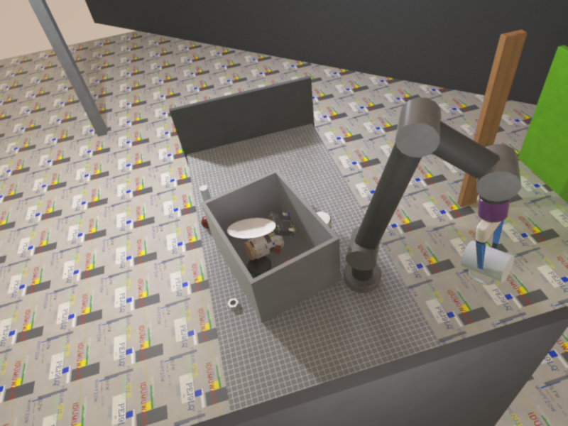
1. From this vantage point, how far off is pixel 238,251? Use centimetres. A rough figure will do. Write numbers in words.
One hundred fifty-seven centimetres
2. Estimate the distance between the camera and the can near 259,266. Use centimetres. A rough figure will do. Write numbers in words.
One hundred forty-six centimetres
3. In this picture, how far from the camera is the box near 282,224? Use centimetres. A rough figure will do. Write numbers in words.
One hundred forty-seven centimetres
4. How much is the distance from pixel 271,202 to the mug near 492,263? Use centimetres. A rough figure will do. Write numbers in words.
Seventy-nine centimetres
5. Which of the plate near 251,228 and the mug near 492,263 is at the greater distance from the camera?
The plate
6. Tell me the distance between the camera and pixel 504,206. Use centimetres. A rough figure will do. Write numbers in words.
One hundred three centimetres
